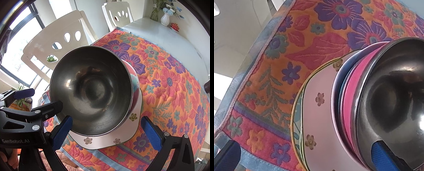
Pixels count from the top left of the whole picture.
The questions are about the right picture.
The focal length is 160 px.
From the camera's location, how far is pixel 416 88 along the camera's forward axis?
0.510ft

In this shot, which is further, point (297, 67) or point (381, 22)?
point (381, 22)

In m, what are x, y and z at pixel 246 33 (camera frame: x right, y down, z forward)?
(-0.177, -0.133, 0.347)

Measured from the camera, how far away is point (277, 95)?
0.239 metres

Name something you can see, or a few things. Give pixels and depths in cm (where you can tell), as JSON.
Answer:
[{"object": "floral cloth", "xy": [322, 33], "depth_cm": 29.7}, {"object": "white flowered plate", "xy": [319, 120], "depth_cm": 19.4}, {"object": "steel bowl", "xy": [405, 99]}, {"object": "pink bowl", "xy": [351, 102]}]

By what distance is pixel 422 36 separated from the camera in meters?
0.375

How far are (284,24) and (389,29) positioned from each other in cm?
25.0

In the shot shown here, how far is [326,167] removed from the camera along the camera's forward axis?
0.170m

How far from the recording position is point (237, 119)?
0.213 metres

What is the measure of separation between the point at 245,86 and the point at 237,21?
0.184 metres

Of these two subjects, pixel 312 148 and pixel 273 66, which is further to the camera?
pixel 273 66

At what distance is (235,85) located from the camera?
0.239 meters

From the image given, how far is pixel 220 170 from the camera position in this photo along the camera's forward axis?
0.073 meters

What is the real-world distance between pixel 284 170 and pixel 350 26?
30.4 centimetres

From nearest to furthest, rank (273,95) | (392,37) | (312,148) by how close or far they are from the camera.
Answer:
(312,148)
(273,95)
(392,37)

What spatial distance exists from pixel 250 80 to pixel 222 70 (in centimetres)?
12.7

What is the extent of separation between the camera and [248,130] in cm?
21.1

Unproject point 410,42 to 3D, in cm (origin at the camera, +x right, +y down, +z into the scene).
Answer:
(8.2, -4.0, 11.9)
